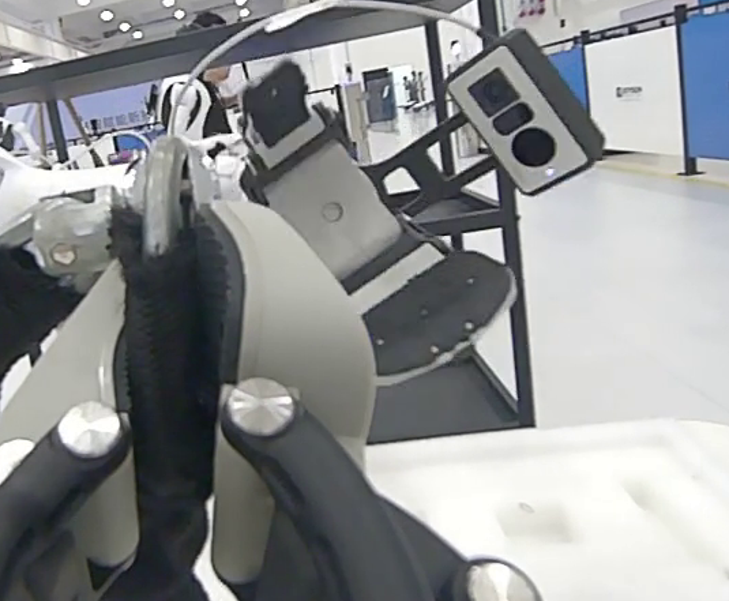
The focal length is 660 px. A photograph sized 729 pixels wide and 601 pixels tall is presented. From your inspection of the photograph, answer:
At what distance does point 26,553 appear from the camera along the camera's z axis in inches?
2.63

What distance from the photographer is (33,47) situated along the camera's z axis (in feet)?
19.25

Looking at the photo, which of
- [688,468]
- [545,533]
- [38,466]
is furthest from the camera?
[688,468]

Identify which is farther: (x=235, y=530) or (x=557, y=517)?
(x=557, y=517)

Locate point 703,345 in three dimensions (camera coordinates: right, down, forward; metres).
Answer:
(1.018, 0.134, 2.305)

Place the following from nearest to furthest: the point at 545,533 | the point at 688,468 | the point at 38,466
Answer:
the point at 38,466 → the point at 545,533 → the point at 688,468

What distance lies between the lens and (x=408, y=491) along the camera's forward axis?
1.778 ft

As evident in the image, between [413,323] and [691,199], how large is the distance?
14.386 feet

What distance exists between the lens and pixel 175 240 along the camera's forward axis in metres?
0.10

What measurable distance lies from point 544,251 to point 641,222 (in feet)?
2.33

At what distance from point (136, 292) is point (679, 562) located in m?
0.46

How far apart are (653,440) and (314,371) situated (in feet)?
1.82

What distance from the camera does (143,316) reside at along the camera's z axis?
97mm

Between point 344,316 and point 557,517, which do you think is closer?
point 344,316

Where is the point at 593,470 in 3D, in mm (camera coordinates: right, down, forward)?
(167, 129, 559)

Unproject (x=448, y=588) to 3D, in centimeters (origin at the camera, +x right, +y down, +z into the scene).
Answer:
(0.9, 3.2, 7.9)

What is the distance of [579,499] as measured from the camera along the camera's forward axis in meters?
0.53

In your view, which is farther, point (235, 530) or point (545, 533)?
point (545, 533)

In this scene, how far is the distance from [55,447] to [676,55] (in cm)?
492.5

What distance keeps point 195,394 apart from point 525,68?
0.24 metres

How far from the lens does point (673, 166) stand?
198.86 inches

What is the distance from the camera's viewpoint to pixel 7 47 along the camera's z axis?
18.618 ft

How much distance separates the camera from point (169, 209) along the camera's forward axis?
0.10 m
